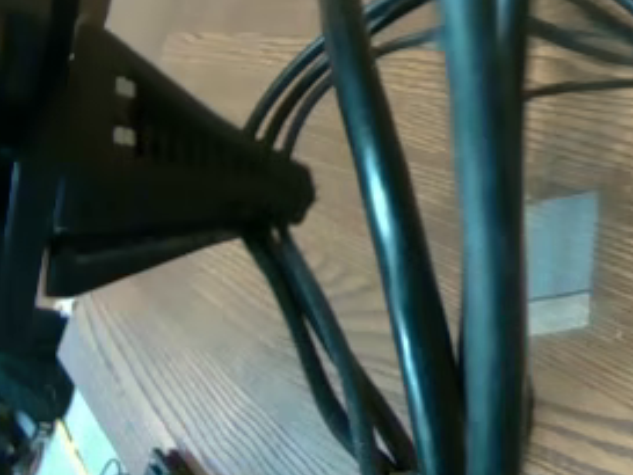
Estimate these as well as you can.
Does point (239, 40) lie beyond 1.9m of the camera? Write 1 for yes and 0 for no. 0
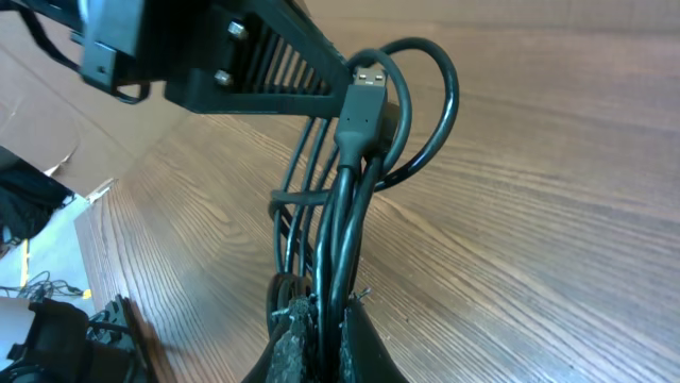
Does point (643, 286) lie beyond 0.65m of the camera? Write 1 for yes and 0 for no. 0
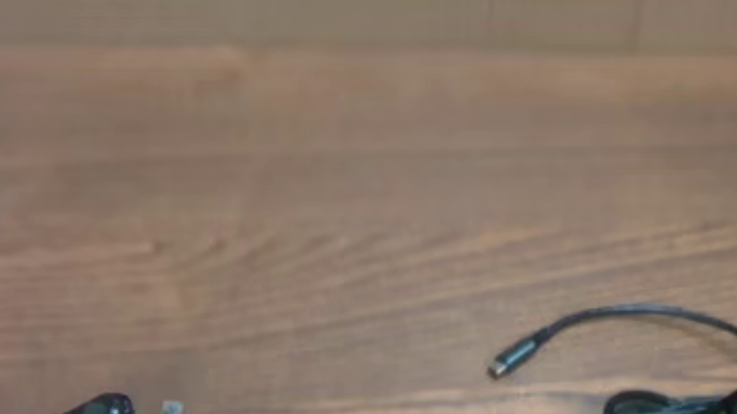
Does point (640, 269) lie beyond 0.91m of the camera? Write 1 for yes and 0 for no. 0
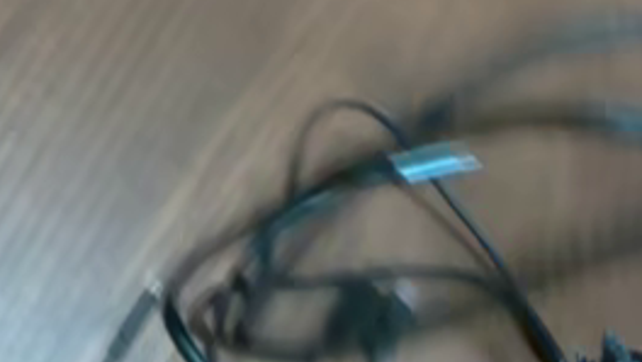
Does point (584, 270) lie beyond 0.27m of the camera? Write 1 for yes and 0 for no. 1
